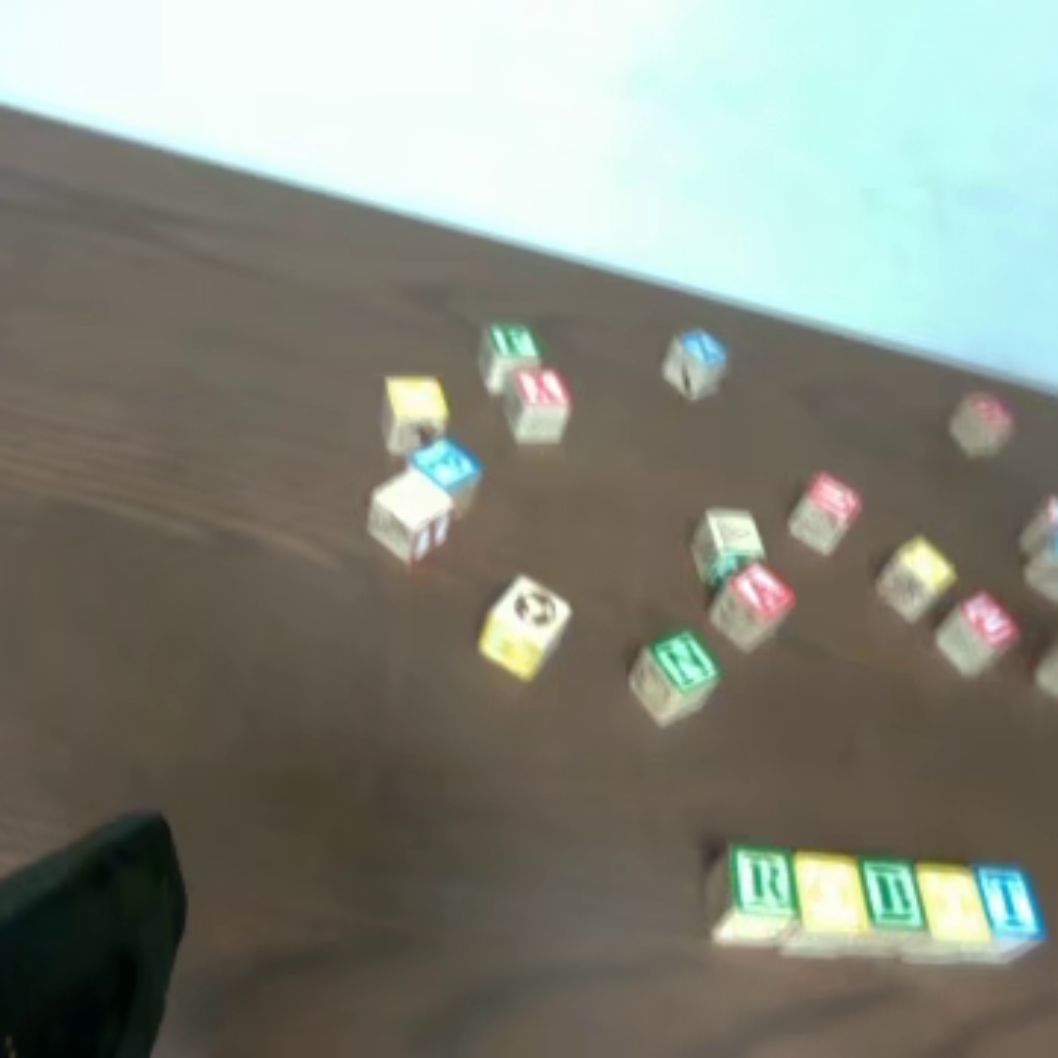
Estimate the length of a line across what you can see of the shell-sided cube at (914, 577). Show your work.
Physical span ≈ 4.2 cm
Edges: (889, 603), (938, 554)
Span in the image = √((938 - 889)² + (603 - 554)²) = 69 px
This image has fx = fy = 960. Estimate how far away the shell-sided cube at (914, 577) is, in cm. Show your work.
Distance = focal length · physical span / span in the image = 960 · 4.2 / 69 = 58.4 cm
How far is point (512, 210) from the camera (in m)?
0.722
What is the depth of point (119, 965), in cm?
8.7
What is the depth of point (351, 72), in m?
0.647
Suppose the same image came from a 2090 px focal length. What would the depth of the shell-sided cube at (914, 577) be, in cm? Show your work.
Distance = focal length · physical span / span in the image = 2090 · 4.2 / 69 = 127.2 cm
